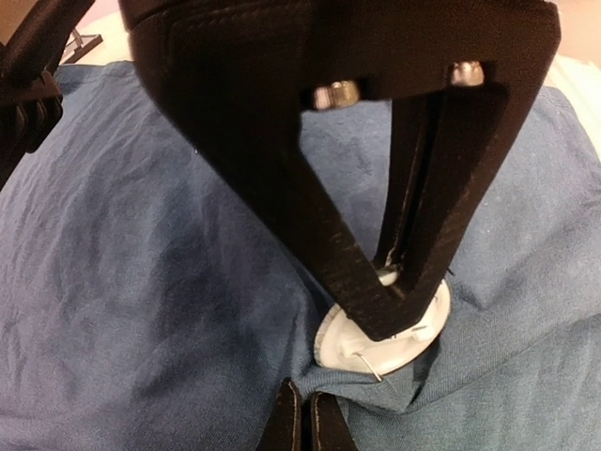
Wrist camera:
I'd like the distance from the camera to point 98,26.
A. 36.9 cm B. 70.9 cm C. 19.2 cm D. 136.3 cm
A. 36.9 cm
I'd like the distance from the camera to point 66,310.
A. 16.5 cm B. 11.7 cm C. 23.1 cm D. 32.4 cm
B. 11.7 cm
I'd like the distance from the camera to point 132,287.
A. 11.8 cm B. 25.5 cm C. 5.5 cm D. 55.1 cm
A. 11.8 cm
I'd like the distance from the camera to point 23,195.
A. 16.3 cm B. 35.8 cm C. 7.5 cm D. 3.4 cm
A. 16.3 cm
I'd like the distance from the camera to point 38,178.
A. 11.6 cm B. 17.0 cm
B. 17.0 cm
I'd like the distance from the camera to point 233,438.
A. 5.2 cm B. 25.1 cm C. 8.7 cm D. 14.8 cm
C. 8.7 cm
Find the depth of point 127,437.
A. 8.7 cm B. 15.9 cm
A. 8.7 cm
